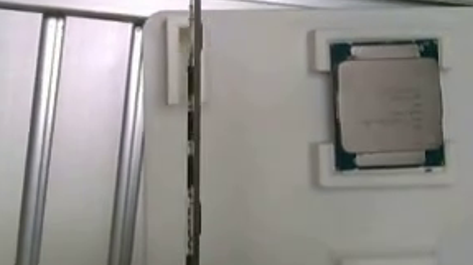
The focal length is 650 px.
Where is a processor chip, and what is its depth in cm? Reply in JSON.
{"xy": [384, 81], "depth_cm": 26.4}
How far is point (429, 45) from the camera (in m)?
0.268
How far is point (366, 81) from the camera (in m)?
0.264
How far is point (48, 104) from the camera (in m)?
0.284
